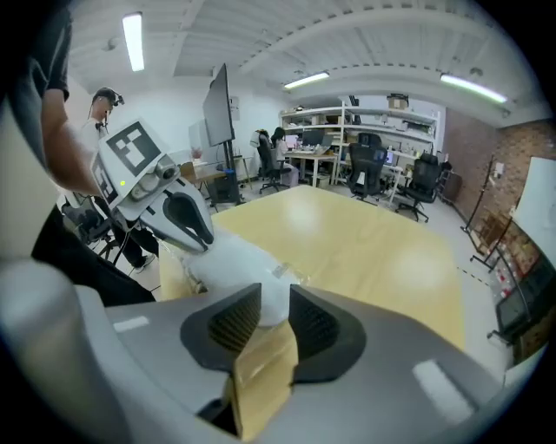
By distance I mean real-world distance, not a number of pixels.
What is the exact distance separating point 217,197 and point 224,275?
2.316 meters

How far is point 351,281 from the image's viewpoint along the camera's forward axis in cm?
18.1

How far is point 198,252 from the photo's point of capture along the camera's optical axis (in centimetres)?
17.2

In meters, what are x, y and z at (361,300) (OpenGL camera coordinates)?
(0.120, -0.117, -0.151)

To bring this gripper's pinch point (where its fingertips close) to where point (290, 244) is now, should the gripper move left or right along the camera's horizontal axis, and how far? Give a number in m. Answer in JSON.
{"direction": "right", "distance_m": 0.033}

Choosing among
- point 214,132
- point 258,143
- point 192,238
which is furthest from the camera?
point 258,143

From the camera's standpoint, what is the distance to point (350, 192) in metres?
2.609

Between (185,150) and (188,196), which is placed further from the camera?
(185,150)

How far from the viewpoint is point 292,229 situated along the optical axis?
0.311m

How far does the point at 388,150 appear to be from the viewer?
1843 millimetres

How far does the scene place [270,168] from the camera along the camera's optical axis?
2246 millimetres

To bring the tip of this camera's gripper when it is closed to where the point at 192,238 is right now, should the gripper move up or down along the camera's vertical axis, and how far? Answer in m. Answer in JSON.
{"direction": "up", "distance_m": 0.026}

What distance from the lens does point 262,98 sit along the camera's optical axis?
2693 mm

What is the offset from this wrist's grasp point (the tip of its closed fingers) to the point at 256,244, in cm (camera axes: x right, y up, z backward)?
(-3.8, 0.1, -16.2)

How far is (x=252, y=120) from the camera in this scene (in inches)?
109.29

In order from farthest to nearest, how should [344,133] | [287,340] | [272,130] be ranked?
[272,130], [344,133], [287,340]

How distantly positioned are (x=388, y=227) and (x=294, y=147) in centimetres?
326.3

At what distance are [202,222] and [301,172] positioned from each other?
365.5cm

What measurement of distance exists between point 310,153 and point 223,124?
1944 mm

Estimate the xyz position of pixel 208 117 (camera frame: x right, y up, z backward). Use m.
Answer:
(-0.913, 1.346, -1.352)

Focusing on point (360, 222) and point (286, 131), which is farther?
point (286, 131)

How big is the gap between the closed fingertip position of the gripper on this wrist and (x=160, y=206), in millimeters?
161

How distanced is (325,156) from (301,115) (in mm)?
1862

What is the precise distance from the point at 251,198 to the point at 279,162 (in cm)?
83.6

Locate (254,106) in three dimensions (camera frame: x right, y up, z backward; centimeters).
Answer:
(-57.6, 282.6, -264.4)

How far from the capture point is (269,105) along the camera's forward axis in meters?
2.911

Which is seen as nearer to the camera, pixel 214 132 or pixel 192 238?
pixel 192 238
